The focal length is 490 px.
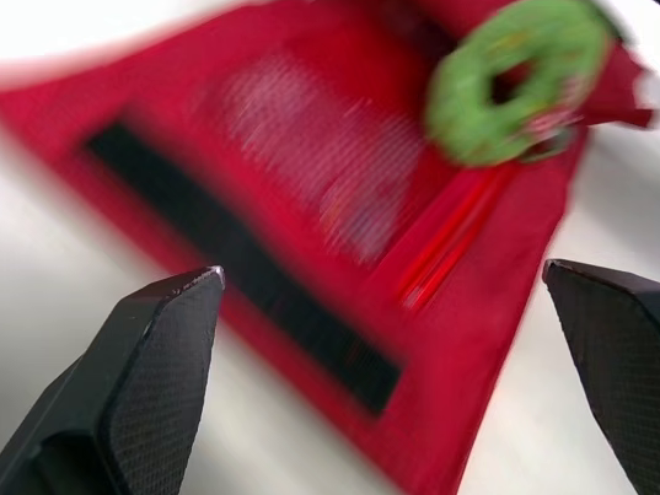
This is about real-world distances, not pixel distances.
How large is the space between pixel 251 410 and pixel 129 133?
9.0 centimetres

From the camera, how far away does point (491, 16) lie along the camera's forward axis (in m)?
0.20

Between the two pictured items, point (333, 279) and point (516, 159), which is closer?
point (333, 279)

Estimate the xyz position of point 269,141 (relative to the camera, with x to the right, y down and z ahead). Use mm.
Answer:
(-21, -37, 169)

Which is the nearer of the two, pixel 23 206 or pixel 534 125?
pixel 23 206

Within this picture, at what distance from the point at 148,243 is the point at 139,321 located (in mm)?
70

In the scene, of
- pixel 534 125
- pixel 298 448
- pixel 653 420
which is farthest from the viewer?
pixel 534 125

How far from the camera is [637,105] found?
0.21 metres

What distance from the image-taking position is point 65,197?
0.14 m

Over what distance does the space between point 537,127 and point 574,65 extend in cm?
2.7

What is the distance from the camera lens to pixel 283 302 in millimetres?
139

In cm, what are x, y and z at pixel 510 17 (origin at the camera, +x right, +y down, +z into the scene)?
(7.1, -9.0, 18.4)

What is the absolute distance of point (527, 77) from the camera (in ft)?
0.64

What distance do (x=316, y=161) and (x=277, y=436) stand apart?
0.09 meters

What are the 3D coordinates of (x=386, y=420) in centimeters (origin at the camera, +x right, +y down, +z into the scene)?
(1.6, 4.8, 13.4)

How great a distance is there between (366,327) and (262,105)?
91mm

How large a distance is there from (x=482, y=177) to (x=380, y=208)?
0.06m

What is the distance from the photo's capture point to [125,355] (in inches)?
2.55

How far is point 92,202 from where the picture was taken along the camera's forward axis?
0.14 metres

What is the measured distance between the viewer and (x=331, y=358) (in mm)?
137

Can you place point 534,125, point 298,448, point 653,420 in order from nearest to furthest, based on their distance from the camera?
point 653,420, point 298,448, point 534,125

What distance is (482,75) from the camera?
19.0 cm

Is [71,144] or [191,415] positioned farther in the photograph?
[71,144]
